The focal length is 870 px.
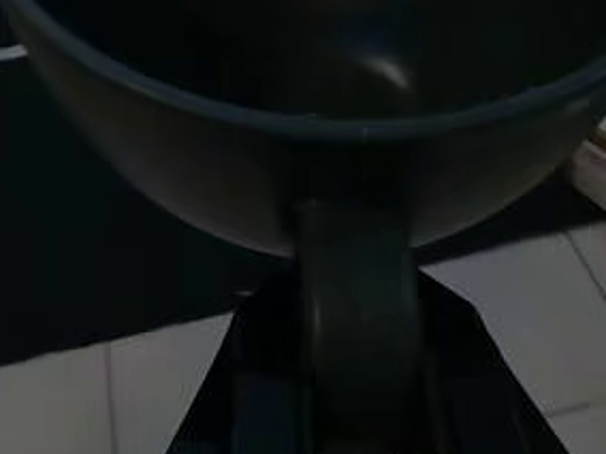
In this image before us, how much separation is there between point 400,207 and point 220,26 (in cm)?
8.6

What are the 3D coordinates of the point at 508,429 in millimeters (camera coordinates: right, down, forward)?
(18, 17, 76)

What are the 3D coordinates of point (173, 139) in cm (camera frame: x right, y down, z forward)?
(-1.3, -0.9, 8.7)

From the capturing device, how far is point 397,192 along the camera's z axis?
87 millimetres

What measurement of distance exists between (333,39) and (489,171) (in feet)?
0.271

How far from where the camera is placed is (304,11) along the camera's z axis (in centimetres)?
16.6

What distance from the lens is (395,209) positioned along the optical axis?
0.292ft

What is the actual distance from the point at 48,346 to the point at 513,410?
0.925 metres

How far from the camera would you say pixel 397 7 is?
0.163 metres

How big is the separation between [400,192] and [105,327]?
35.51 inches

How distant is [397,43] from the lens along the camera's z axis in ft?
0.541

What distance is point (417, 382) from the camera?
0.081 metres

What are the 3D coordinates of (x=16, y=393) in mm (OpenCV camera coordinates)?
(-305, 177, 911)

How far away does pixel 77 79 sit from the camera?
0.291 feet

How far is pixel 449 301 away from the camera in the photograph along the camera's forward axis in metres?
0.091

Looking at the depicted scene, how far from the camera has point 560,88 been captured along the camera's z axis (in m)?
0.084

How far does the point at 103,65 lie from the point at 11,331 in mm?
942
